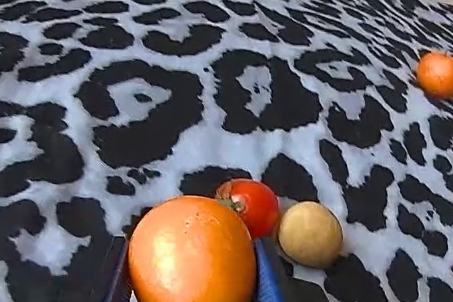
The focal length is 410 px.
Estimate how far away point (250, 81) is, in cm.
24.6
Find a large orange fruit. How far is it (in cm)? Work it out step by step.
Position in the image: (190, 249)
Edges: (131, 277), (254, 256)
Size in the image = sqrt((254 - 131)**2 + (277 - 256)**2) = 125 px
Physical size ~ 3.3 cm
Depth = focal length * physical size / size in the image = 410 * 3.3 / 125 = 10.8 cm
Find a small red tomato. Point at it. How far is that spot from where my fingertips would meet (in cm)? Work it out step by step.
Where the fingertips would meet: pixel (190, 250), depth ~ 13.1 cm
Small red tomato: pixel (253, 201), depth ~ 16.0 cm
Forward = object depth - fingertip depth = 16.0 - 13.1 = 2.9 cm
Right of the fingertips ~ 2.5 cm
Down from the fingertips ~ -1.2 cm
Straight-line distance = sqrt(forward**2 + right**2 + down**2) = sqrt(2.9**2 + 2.5**2 + (-1.2)**2) = 4.0 cm
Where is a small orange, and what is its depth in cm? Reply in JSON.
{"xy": [438, 74], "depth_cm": 26.5}
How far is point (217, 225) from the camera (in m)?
0.108
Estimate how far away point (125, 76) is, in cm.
23.2
